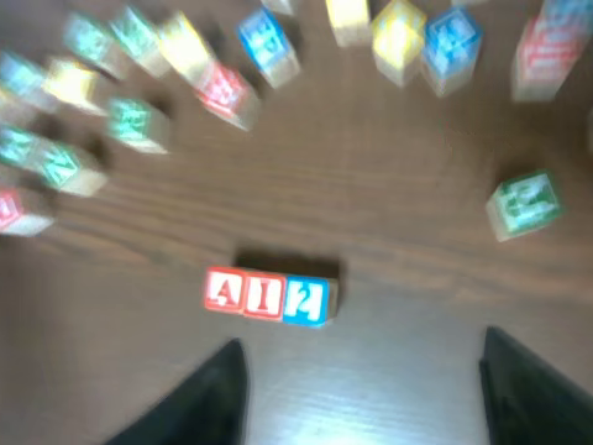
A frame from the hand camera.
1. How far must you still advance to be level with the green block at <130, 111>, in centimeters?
~25.9 cm
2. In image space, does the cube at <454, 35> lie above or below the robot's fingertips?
Above
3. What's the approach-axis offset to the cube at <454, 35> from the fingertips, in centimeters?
~23.3 cm
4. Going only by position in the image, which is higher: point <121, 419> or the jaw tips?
The jaw tips
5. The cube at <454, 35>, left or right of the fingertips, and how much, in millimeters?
Right by 68 mm
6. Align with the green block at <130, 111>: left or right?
Left
